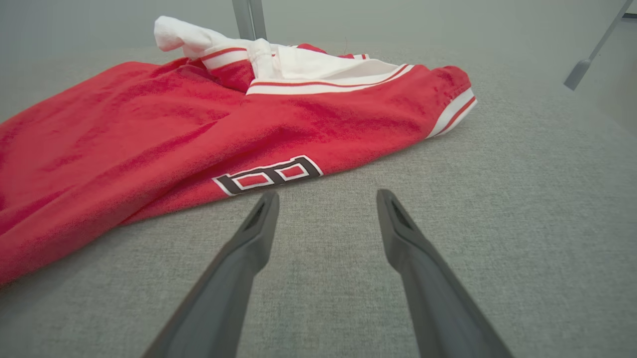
How far apart are pixel [53, 172] and pixel [228, 21] in real space, point to point, in cm?
Answer: 62.8 cm
Could you check which is nearer to the camera, pixel [235, 215] or pixel [261, 33]?
Answer: pixel [235, 215]
what's the gap in depth from pixel [397, 251] to pixel [342, 14]
[cm]
Answer: 55.8 cm
Say which is nearer to the lens: pixel [228, 21] or pixel [53, 172].
Answer: pixel [53, 172]
distance from camera to pixel [460, 295], in cm?
Answer: 6.1 cm
how far away is pixel [261, 33] from pixel [235, 215]
[cm]
Answer: 67.5 cm
